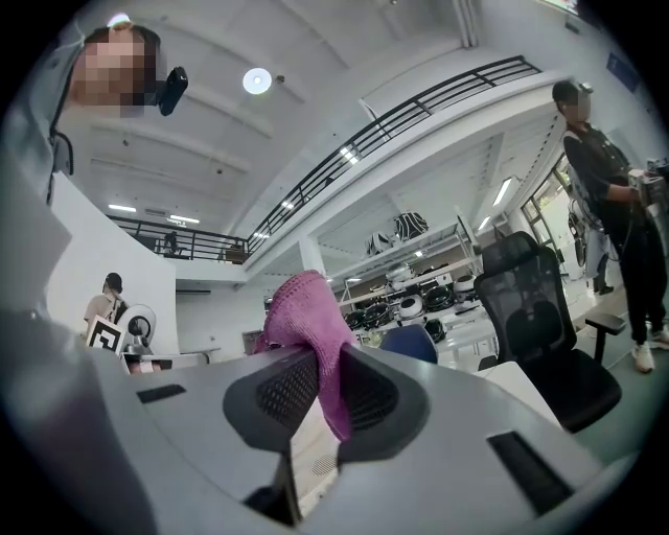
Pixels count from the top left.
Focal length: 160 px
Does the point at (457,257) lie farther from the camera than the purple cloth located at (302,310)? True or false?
true
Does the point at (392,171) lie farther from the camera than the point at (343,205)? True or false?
false
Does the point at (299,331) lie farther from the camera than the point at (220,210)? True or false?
false
